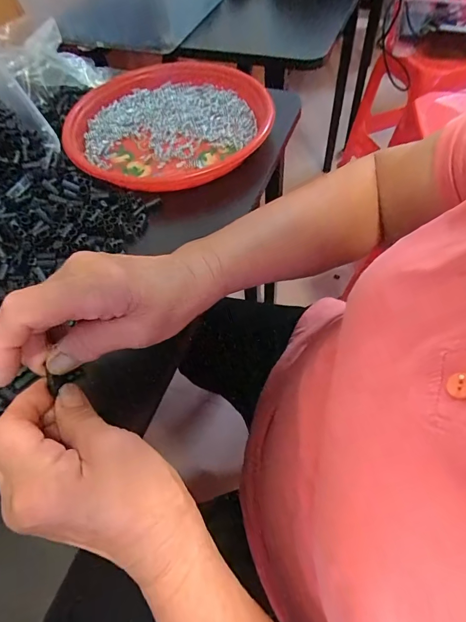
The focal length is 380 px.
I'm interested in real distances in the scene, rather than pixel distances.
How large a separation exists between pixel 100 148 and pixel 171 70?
0.525ft

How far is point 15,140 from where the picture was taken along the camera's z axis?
373 millimetres

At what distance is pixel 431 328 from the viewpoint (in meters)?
0.202

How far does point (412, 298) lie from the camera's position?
0.219 m

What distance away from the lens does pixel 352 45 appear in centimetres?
128.3

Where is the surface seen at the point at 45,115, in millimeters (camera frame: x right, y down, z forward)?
(-227, -237, 458)

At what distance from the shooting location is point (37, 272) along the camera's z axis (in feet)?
1.110

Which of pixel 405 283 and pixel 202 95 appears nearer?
pixel 405 283

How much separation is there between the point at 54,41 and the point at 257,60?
0.905ft

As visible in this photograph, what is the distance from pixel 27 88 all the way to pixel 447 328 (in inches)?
20.42

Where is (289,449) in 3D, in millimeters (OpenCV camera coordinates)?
(43, 105, 286)

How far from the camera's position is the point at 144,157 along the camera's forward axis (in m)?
0.435

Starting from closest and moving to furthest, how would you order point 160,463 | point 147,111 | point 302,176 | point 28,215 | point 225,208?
point 160,463, point 28,215, point 225,208, point 147,111, point 302,176

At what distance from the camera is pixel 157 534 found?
0.193 metres

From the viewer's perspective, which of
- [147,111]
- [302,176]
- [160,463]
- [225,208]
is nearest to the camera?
[160,463]

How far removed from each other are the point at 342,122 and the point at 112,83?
1229 mm

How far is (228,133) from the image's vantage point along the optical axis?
448 mm

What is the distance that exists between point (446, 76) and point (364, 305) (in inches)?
47.38

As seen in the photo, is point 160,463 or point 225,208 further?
point 225,208

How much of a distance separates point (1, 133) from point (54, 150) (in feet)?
0.157

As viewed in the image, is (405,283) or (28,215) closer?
(405,283)

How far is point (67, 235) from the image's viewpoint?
35.2cm

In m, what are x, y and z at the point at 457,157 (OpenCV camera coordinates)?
(0.156, -0.106, 0.262)
